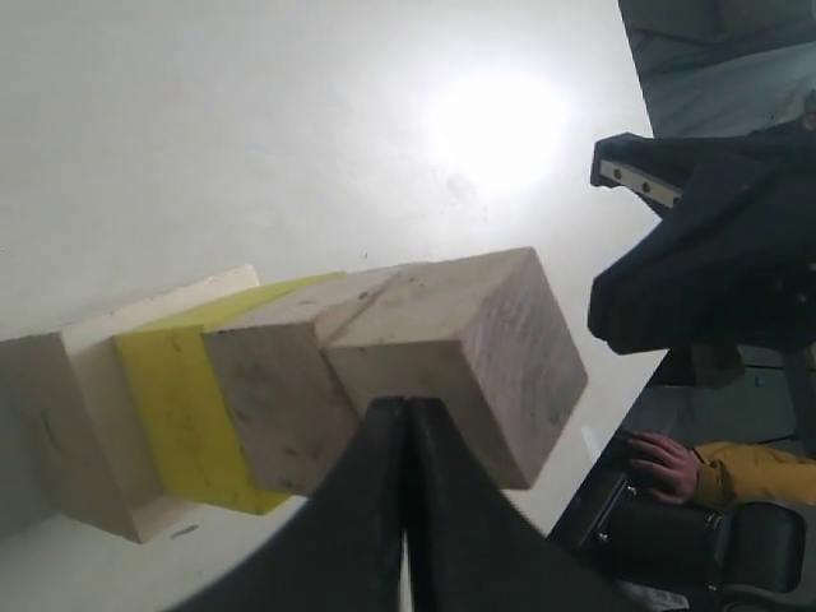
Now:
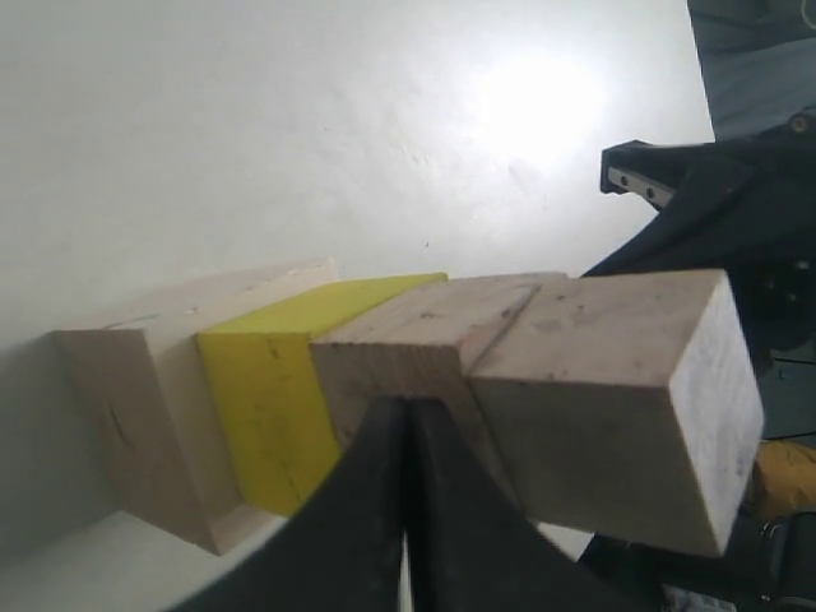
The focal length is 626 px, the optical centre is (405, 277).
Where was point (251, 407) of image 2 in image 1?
[162, 400]
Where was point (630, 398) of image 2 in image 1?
[435, 352]
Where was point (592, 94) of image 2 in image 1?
[529, 112]
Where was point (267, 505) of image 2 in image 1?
[183, 493]
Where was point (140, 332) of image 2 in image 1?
[58, 334]
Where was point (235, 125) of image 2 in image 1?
[167, 147]
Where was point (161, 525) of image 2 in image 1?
[92, 522]
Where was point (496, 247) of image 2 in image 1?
[437, 258]
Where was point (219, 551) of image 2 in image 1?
[141, 539]
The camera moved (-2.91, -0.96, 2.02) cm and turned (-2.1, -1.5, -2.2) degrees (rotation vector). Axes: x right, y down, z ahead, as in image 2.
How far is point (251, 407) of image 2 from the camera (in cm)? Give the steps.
Same point in image 1: (162, 400)
Lens distortion: small
Corrected for the turn = (162, 400) rotated by (2.1, 1.5, 2.2) degrees = (178, 366)
Parallax in x = 178 − 251 = -73 px
Pixels from centre = 178 − 405 = -227 px
Depth = (focal length × move right − pixels from centre × move ahead) / parallax = (626 × (-2.91) − (-227) × 2.02) / (-73) = (-1821.66 − (-458.54)) / (-73) = -1363.12 / (-73) = 18.7 cm
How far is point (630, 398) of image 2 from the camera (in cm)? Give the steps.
Same point in image 1: (435, 352)
Lens distortion: small
Corrected for the turn = (435, 352) rotated by (2.1, 1.5, 2.2) degrees = (449, 330)
Parallax in x = 449 − 630 = -181 px
Pixels from centre = 449 − 405 = 44 px
Depth = (focal length × move right − pixels from centre × move ahead) / parallax = (626 × (-2.91) − 44 × 2.02) / (-181) = (-1821.66 − 88.88) / (-181) = -1910.54 / (-181) = 10.6 cm
